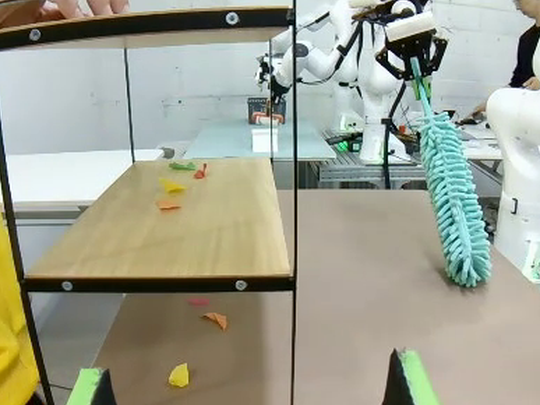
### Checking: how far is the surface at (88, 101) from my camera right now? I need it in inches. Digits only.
116.8

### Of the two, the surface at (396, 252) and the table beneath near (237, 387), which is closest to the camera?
table beneath near (237, 387)

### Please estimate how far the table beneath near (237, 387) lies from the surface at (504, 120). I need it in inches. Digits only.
31.5

